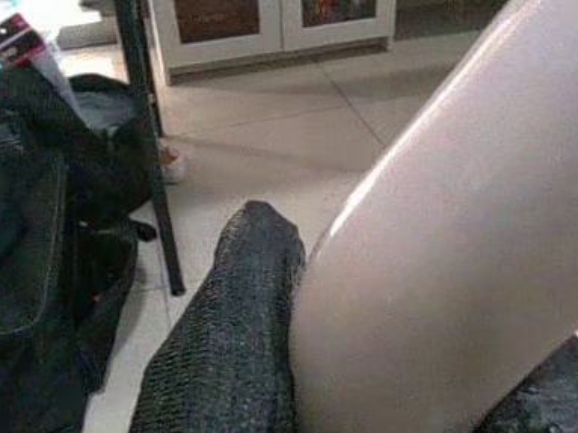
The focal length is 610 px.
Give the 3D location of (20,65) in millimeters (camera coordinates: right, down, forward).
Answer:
(-460, -259, 1052)

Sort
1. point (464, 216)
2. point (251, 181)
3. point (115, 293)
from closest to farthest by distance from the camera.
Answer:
point (464, 216) → point (115, 293) → point (251, 181)

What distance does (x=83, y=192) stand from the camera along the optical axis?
1.014m

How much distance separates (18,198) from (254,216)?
879mm

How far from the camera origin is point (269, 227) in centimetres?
8.6

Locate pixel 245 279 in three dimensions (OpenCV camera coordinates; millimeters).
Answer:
(-5, 7, 68)

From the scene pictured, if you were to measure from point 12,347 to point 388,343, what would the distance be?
2.349 ft

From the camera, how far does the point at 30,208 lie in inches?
34.01

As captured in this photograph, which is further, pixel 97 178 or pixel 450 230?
pixel 97 178

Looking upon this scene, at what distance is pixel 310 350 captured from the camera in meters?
0.064

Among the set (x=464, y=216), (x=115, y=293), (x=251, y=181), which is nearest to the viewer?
(x=464, y=216)

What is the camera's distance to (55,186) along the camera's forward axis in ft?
2.953

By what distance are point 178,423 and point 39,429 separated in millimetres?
816

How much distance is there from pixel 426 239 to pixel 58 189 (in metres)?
0.912

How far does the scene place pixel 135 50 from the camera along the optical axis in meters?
0.785

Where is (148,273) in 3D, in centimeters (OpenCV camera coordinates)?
(-23.4, 9.5, 104.1)

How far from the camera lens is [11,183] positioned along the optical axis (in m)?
0.903

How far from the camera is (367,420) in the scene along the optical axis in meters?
0.063

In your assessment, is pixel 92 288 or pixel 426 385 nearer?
pixel 426 385

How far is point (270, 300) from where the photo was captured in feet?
0.212

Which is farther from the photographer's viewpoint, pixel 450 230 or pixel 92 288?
pixel 92 288

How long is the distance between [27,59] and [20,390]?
58.4 centimetres
